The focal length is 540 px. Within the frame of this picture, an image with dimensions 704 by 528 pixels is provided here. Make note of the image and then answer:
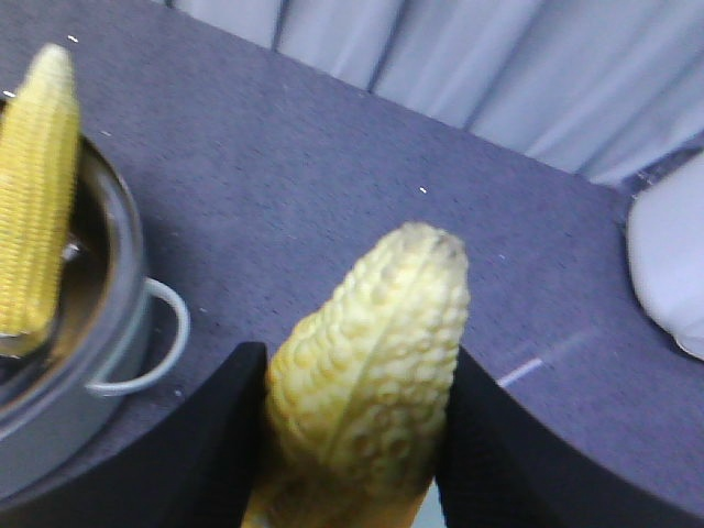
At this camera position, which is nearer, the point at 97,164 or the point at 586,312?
the point at 97,164

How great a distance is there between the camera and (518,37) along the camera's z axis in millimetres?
547

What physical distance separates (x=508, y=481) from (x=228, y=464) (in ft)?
0.137

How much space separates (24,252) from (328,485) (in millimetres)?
313

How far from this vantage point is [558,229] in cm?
64.7

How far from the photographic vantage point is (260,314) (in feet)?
1.600

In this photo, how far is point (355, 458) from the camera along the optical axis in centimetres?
9.6

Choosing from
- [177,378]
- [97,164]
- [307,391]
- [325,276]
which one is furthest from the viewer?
[325,276]

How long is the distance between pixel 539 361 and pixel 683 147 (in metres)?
0.296

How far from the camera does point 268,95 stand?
2.053 ft

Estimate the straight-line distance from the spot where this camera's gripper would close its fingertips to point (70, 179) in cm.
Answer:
28.9

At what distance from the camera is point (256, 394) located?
0.102 meters

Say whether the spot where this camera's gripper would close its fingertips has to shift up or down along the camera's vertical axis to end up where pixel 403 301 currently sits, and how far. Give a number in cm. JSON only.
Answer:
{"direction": "up", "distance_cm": 2.0}

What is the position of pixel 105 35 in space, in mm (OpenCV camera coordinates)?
(-274, -232, 601)

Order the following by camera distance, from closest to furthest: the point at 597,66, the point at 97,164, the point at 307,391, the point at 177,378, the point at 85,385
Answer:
1. the point at 307,391
2. the point at 85,385
3. the point at 97,164
4. the point at 177,378
5. the point at 597,66

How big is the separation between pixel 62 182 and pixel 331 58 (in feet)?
1.288

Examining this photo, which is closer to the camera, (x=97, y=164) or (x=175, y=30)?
(x=97, y=164)

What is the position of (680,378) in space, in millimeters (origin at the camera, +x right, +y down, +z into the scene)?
(344, 140, 584)

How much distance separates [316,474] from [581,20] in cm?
56.2

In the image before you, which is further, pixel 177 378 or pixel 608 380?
pixel 608 380

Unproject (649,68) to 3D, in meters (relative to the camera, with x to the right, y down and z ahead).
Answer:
(0.291, -0.177, 0.544)

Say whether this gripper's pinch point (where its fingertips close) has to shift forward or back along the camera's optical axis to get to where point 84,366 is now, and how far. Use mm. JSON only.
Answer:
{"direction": "forward", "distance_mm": 180}

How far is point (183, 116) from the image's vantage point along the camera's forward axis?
1.888 feet

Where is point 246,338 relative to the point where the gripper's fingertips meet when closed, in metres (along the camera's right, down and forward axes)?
(-0.094, 0.049, 0.352)

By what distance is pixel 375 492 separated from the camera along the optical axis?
9.8 cm

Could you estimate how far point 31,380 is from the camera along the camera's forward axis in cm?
37.8

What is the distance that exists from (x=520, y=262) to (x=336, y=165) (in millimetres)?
230
